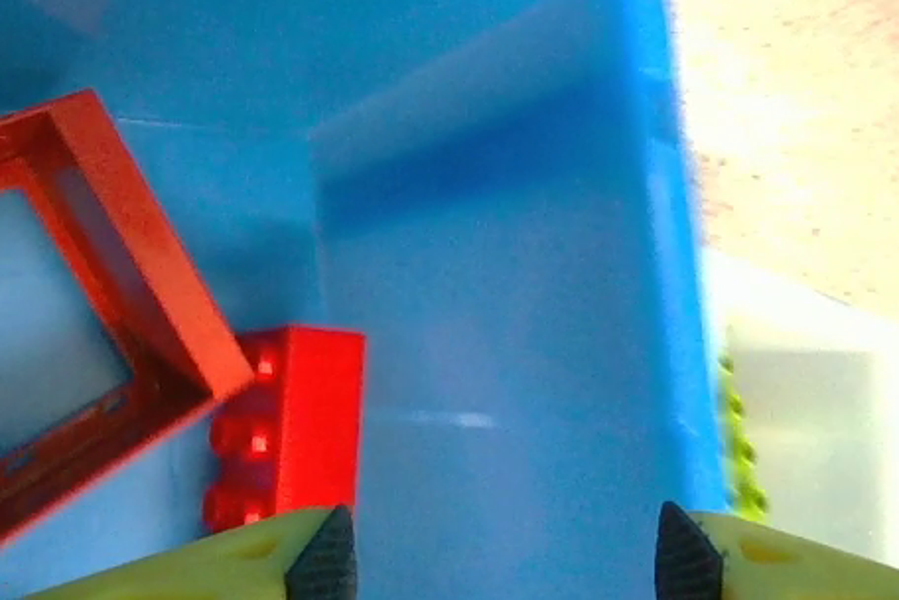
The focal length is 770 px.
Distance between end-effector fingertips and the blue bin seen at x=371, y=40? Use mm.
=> 99 mm.
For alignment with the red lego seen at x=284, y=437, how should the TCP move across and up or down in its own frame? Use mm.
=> Left by 46 mm / down by 31 mm.
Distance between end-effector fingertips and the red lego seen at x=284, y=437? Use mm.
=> 80 mm.
